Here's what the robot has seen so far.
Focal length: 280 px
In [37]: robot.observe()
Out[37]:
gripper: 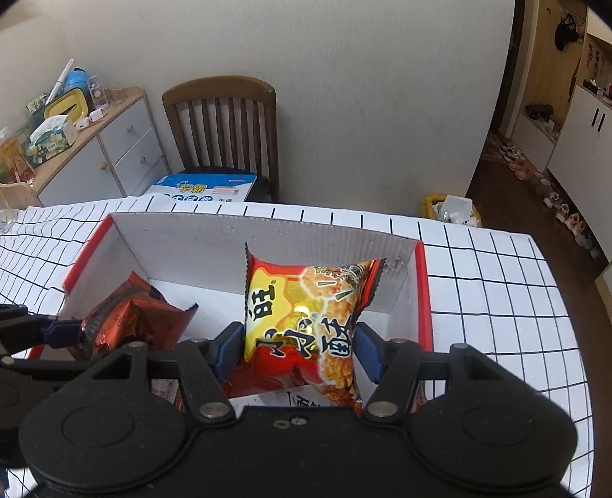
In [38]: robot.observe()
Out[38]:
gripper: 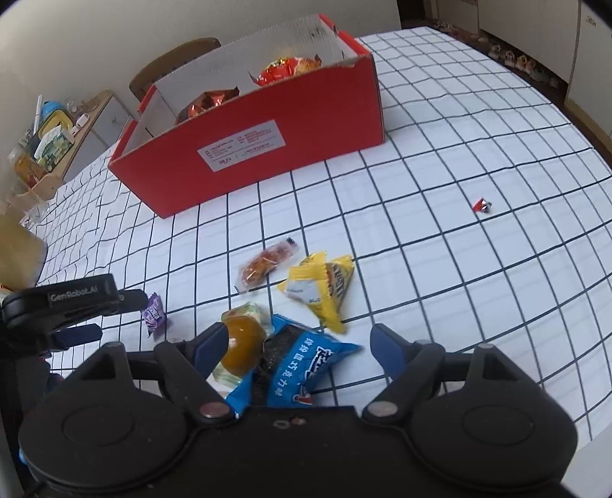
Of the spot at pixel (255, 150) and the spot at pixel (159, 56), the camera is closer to the spot at pixel (255, 150).
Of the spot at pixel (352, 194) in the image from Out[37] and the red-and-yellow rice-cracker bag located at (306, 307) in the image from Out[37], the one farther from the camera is the spot at pixel (352, 194) in the image from Out[37].
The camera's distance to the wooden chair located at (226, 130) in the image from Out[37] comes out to 92.8 cm.
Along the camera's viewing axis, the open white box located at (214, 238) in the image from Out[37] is 23.1 cm out.
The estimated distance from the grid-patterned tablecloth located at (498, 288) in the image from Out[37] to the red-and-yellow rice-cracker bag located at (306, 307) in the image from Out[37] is 27.9 cm.
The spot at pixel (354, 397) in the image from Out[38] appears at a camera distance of 17.8 cm.
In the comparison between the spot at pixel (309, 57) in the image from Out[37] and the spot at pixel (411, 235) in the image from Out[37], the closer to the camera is the spot at pixel (411, 235) in the image from Out[37].
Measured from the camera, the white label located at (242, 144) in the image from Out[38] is 25.0 cm away.
